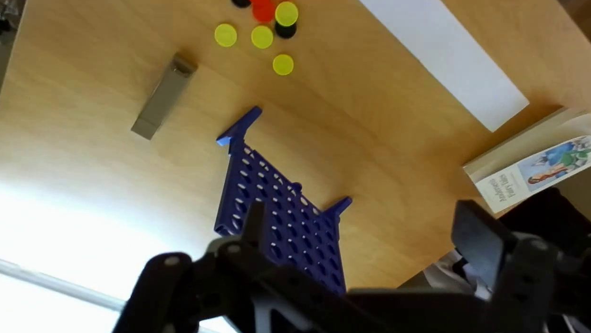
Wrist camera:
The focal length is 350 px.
direct distance the point at (161, 17)–the board at (282, 224):
34.3 centimetres
estimated 3D distance, the point at (526, 112) to the point at (397, 101):
22.5 centimetres
deeper of the board at (282, 224) and the point at (198, 275):
the board at (282, 224)
